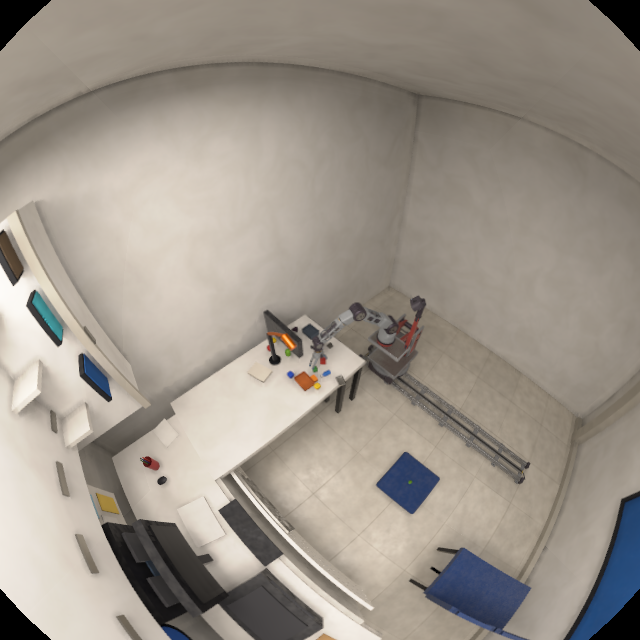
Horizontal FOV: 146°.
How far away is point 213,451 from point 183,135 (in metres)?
2.10

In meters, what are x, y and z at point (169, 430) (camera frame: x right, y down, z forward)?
(-1.218, 0.894, 1.649)

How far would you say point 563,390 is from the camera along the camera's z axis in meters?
2.27

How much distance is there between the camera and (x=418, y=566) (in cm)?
137.3

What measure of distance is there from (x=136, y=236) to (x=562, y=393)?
494.2 cm

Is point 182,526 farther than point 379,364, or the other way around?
point 379,364

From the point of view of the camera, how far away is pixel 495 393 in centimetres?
262.4

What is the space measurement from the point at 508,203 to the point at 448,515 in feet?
10.84

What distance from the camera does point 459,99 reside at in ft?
5.33

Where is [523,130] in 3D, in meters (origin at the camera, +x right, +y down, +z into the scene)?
(2.045, -1.905, 1.406)

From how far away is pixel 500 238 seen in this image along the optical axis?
2.30m

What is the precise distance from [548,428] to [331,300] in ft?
11.45

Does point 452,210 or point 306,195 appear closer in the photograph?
point 306,195

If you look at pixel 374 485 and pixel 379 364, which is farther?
pixel 379 364

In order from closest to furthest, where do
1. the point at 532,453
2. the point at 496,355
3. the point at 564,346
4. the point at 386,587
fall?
the point at 386,587 < the point at 532,453 < the point at 564,346 < the point at 496,355

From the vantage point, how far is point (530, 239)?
2005 millimetres

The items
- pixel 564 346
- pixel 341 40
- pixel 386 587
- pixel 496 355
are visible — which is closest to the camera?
pixel 341 40

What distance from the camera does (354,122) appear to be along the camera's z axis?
1747mm

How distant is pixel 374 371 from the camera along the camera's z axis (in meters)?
2.84

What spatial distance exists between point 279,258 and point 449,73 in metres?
1.98

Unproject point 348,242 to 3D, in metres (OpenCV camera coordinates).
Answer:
(0.315, -0.857, 2.684)

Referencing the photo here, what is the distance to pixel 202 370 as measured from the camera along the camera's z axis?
2.14 m

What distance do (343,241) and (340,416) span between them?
1878 mm
